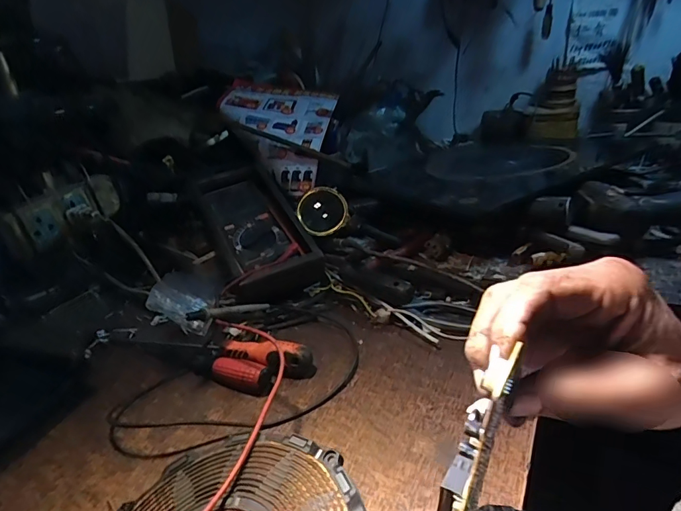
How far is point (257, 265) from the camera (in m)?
0.550
